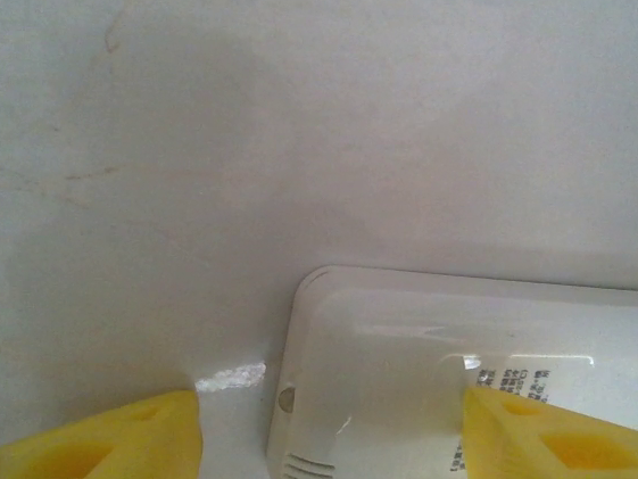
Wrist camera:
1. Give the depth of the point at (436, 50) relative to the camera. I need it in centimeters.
around 8.4 centimeters
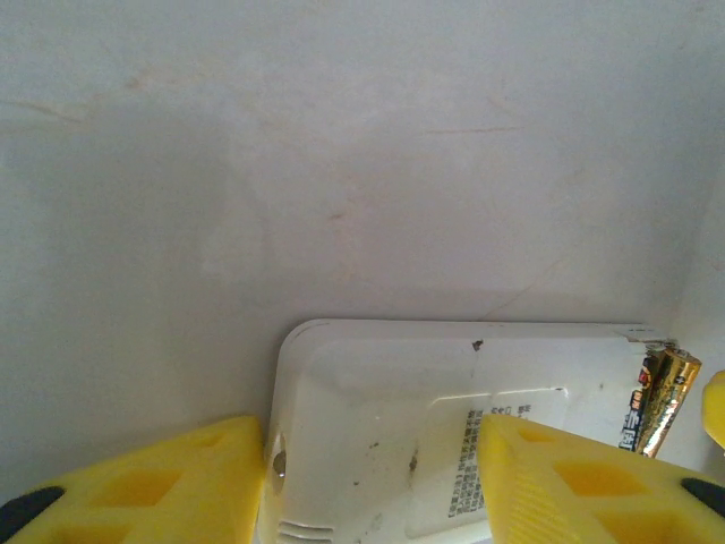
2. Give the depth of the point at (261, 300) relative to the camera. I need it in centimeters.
around 8.7 centimeters
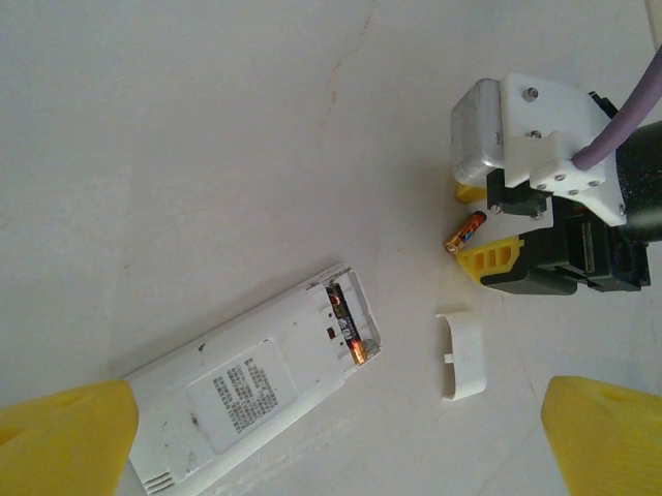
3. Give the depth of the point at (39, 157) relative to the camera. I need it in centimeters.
around 15.2 centimeters
